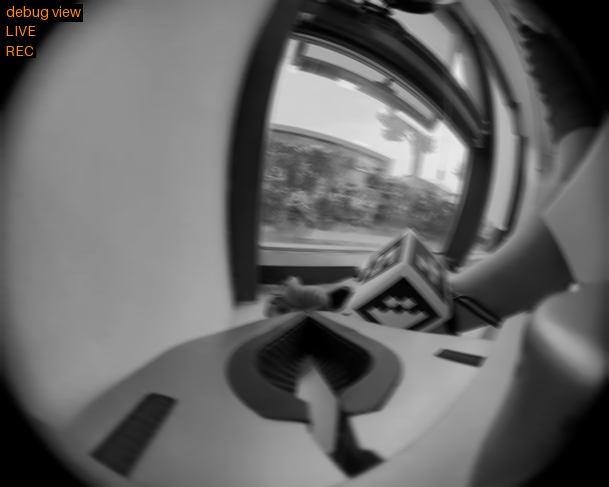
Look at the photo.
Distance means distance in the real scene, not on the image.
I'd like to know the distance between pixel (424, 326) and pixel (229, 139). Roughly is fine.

282 mm

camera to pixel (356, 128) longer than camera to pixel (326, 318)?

Yes

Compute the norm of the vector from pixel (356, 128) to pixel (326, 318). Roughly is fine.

415 mm

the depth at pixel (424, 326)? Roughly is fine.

93 mm

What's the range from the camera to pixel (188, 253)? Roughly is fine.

91 mm

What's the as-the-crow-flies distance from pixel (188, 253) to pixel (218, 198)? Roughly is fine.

79 mm

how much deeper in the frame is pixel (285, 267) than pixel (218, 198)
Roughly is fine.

157 mm

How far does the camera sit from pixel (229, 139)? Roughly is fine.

141 mm

